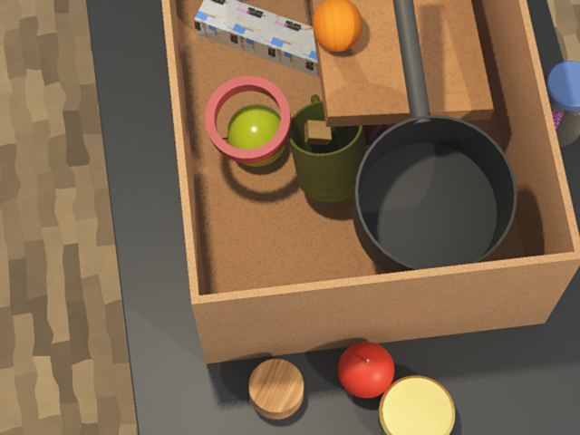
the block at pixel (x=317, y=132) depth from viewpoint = 5 ft.
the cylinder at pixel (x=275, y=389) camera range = 5 ft.
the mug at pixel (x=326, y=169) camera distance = 5 ft.
